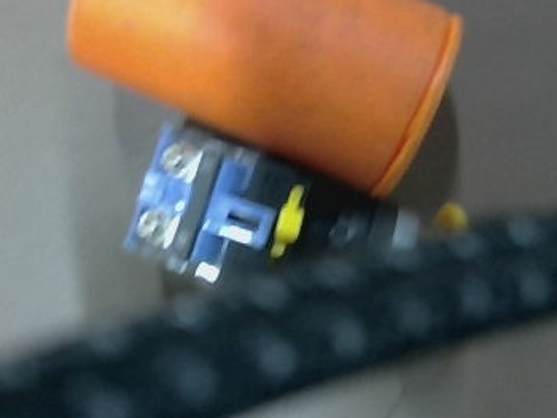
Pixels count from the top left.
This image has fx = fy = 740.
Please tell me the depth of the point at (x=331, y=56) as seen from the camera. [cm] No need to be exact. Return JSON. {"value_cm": 15}
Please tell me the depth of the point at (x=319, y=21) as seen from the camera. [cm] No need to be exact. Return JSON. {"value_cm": 16}
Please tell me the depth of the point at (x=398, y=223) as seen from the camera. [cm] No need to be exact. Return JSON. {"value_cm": 17}
